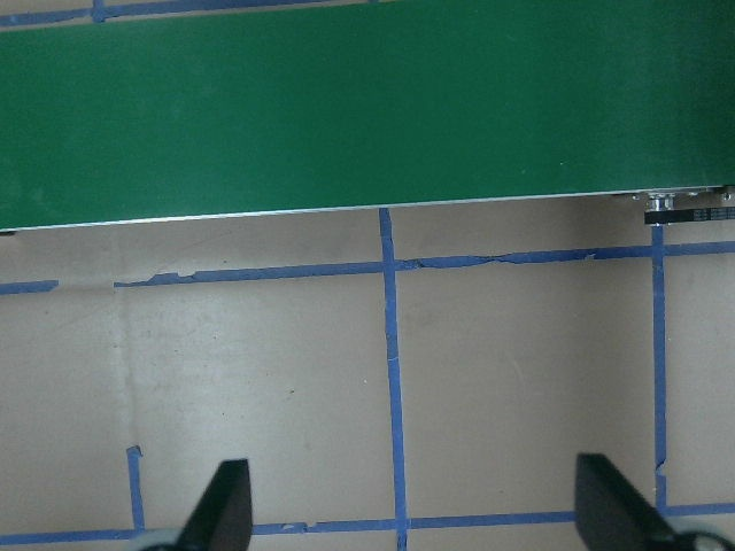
Between the surface at (380, 96) and the surface at (596, 257), the more distant from the lens is the surface at (596, 257).
The nearer to the camera, of the surface at (147, 160) and the surface at (387, 419), is the surface at (147, 160).
Of the surface at (401, 153) and the surface at (594, 276), the shallower in depth is the surface at (401, 153).
The range from the camera to the surface at (332, 340) is 0.49 m.
As the crow flies, the surface at (380, 96) to the surface at (596, 257) is 0.24 m.
